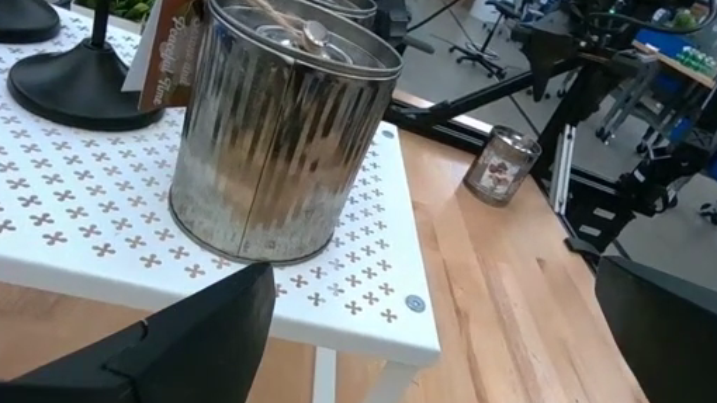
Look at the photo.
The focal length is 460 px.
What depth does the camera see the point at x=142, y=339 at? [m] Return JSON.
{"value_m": 0.071}
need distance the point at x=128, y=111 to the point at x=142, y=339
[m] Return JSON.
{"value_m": 0.194}
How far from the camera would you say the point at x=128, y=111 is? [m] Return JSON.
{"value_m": 0.234}
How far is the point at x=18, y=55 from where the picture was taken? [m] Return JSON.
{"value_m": 0.255}
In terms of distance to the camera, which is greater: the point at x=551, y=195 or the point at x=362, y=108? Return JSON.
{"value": "point at x=551, y=195"}
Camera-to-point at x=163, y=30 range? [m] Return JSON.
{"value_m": 0.172}
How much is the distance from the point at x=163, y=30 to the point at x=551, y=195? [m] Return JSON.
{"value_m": 0.674}
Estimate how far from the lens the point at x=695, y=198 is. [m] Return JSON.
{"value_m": 3.549}
